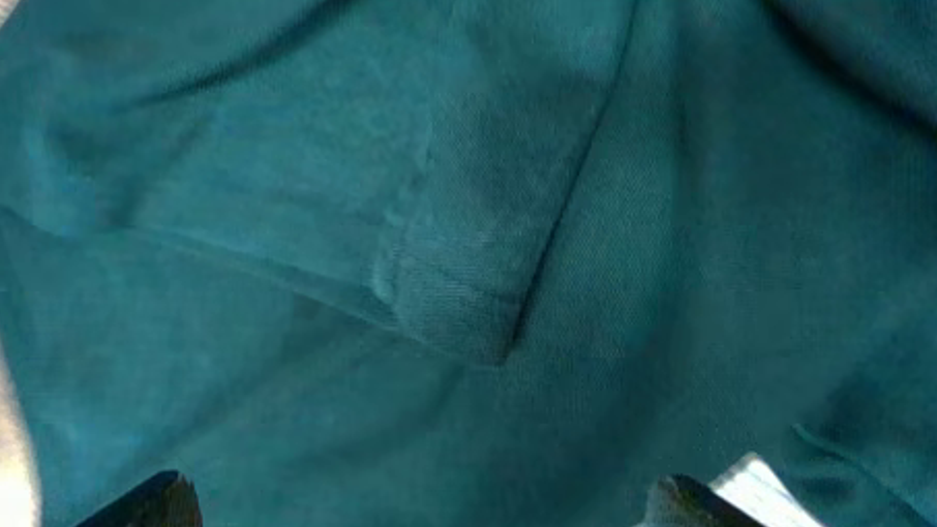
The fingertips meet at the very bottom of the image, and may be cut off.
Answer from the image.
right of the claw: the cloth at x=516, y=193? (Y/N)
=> Y
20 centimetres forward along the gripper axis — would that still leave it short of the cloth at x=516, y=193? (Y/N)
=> N
